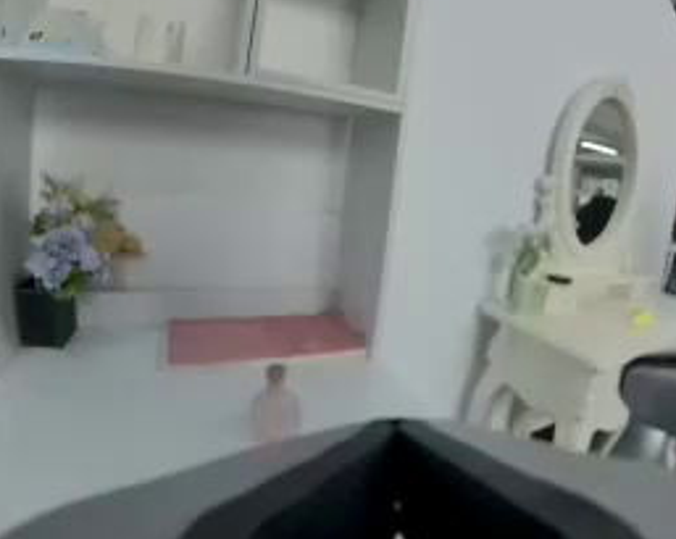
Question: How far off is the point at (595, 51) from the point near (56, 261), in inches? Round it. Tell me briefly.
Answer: Around 71 inches, point to point.

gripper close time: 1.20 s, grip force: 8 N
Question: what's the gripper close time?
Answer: the gripper close time is 1.20 s.

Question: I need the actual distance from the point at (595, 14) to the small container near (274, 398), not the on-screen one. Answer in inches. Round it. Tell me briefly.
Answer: Best guess: 67 inches.

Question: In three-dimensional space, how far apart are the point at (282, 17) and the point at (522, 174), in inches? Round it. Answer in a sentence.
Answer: I'd say 35 inches.

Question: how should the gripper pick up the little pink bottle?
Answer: close gently around the sides of its body and lift it straight up, keeping it upright.

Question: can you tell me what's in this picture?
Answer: a white shelf unit with flowers in a dark pot, a flat pinkish-red rectangle and a small pink bottle on its surface, with a cream vanity table and oval mirror off to the right.

